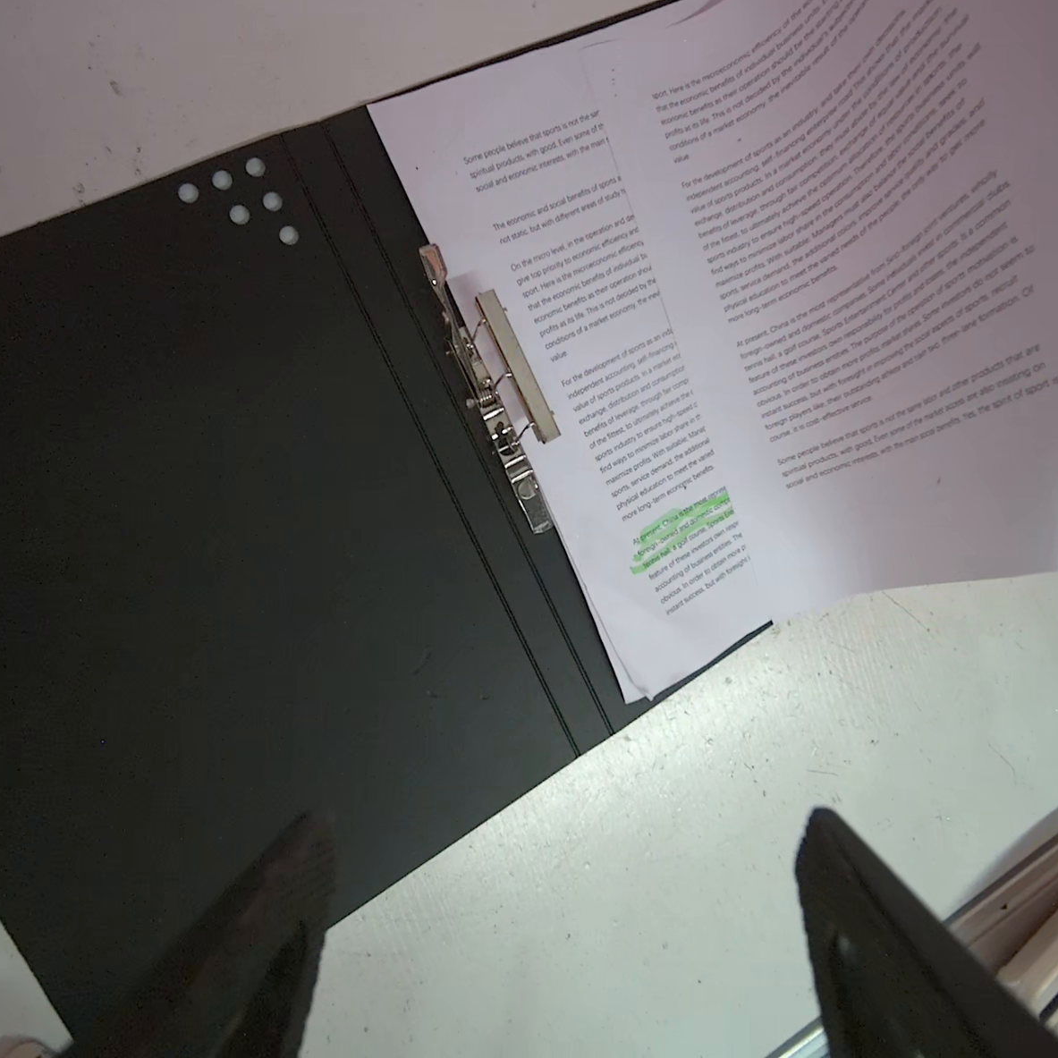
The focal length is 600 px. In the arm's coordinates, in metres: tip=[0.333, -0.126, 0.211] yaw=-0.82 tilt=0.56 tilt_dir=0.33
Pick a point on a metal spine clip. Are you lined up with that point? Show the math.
Metal spine clip: at (494, 322)
Going straight down, the gripper lands at: (443, 648)
Offset right in the picture: about 0.020 m
Offset up in the picture: about 0.139 m
Picture right, in the arm's axes = (cos(yaw), sin(yaw)) = (cos(-0.82), sin(-0.82)) = (0.682, -0.731)
Picture up, in the arm's axes = (-sin(yaw), cos(yaw)) = (0.731, 0.682)
Move = offset right * picture right + offset up * picture up = 0.020 * (0.682, -0.731) + 0.139 * (0.731, 0.682) = (0.115, 0.080) m
Goal = tip + move = (0.333, -0.126) + (0.115, 0.080) = (0.448, -0.046) m
Length of the move = sqrt(0.115^2 + 0.080^2) = 0.140 m
Lined up (within 0.02 m)? 0.140 >= 0.02, so no
